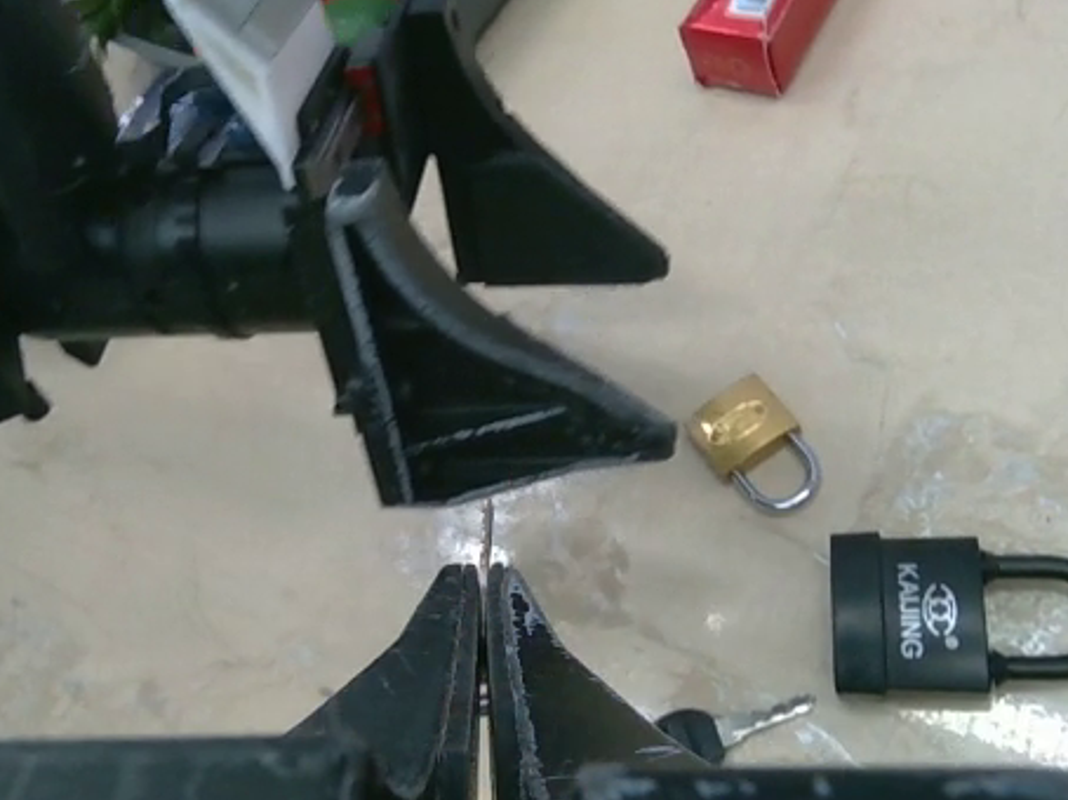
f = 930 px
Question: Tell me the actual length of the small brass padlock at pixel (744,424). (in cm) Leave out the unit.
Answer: 5.8

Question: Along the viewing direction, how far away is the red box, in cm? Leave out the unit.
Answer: 40.9

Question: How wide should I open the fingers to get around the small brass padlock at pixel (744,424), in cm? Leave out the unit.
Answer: 3.6

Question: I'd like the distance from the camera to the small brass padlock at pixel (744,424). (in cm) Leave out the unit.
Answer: 37.3

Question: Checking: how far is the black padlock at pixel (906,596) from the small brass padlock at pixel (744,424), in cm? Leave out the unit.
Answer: 9.7

